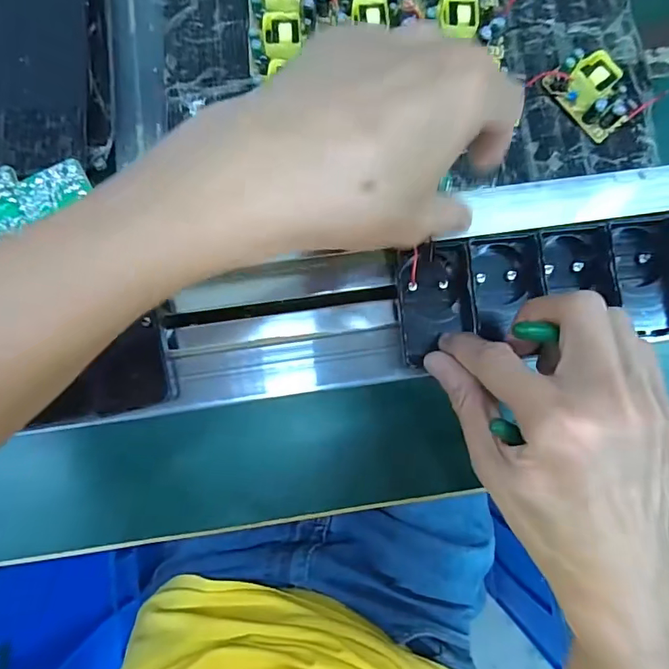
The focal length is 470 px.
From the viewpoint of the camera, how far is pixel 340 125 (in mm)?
154

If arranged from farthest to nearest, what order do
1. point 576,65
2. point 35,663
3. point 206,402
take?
point 35,663 → point 576,65 → point 206,402

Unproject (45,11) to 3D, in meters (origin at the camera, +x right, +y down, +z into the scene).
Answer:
(-0.209, -0.234, 0.345)

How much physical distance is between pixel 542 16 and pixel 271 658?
53.7 centimetres

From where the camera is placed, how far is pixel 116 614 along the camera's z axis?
0.629 metres

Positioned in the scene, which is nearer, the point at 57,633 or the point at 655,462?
the point at 655,462

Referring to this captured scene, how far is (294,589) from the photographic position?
0.430m

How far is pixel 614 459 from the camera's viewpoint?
191 millimetres

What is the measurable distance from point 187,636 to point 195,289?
12.01 inches

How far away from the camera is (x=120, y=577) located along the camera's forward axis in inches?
25.73

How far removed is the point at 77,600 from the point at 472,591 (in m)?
0.454

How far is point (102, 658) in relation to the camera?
0.578 metres

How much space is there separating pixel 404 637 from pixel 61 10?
568mm

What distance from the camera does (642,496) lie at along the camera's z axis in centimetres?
19.9

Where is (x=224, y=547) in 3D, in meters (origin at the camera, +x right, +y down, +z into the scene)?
(-0.103, 0.202, 0.449)

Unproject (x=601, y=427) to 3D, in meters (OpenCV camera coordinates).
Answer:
(0.110, 0.038, 0.188)

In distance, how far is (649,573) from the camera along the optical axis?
20.3 cm

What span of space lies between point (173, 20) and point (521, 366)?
35.6 centimetres

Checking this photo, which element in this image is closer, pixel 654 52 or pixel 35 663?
pixel 654 52

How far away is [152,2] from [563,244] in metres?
0.354

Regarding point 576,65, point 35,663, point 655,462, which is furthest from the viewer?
point 35,663

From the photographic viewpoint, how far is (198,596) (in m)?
0.432

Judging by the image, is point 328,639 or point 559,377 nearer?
point 559,377
